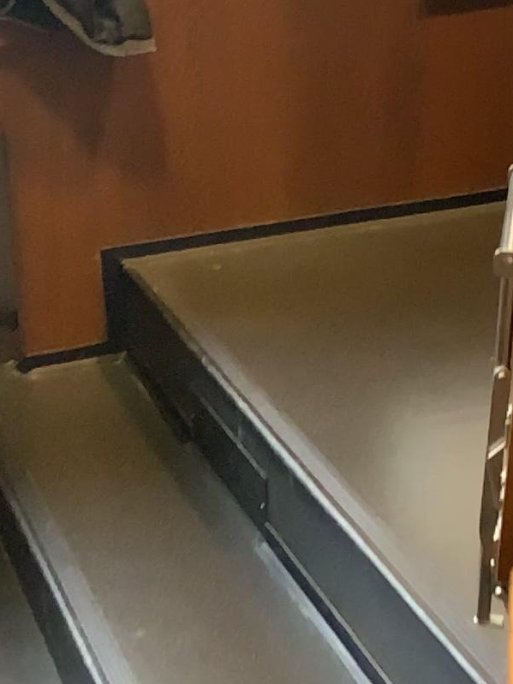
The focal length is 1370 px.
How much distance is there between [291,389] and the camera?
81.1 inches

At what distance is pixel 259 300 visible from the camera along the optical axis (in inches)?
92.9

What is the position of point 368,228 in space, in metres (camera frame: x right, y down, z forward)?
(0.22, -0.22, 2.66)

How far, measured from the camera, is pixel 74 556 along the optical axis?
6.52ft

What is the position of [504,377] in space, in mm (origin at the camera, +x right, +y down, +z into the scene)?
(202, 28, 1139)

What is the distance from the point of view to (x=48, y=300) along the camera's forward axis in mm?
2482

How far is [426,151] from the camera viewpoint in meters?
2.67

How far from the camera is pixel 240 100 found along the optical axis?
2.44m

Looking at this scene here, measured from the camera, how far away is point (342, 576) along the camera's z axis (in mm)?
1714

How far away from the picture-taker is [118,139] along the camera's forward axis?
2.38 meters

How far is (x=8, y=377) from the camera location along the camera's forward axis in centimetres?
250
